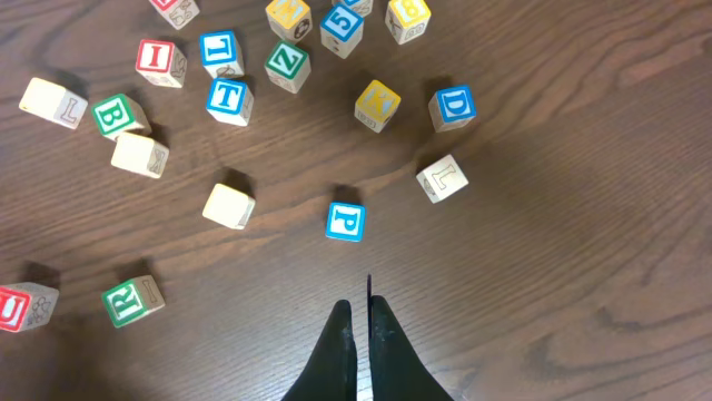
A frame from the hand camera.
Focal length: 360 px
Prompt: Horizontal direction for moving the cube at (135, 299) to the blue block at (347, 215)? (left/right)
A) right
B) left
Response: A

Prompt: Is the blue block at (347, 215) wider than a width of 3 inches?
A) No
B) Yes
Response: A

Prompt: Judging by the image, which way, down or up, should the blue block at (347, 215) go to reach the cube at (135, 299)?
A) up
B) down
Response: B

